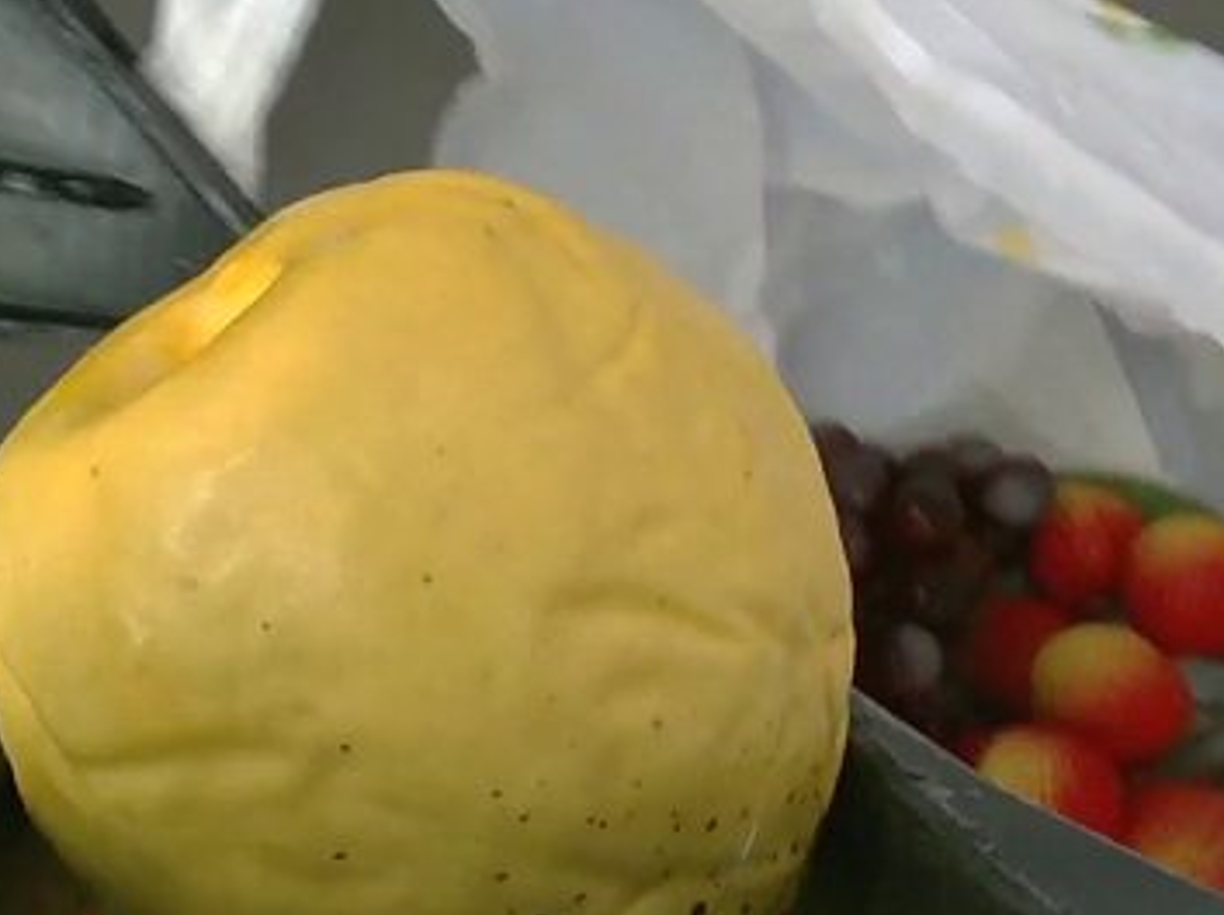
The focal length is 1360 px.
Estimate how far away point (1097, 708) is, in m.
0.35
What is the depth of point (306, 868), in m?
0.09
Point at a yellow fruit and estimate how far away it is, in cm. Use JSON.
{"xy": [410, 594], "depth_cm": 8.9}
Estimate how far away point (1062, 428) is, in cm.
40.3
